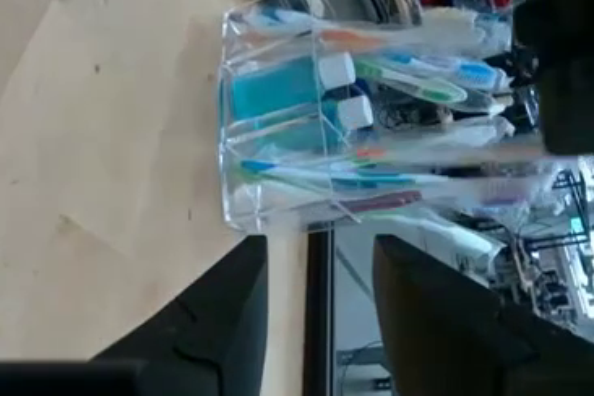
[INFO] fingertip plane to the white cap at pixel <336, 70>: 10.4 inches
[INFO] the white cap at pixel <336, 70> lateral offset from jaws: right: 1.4 inches
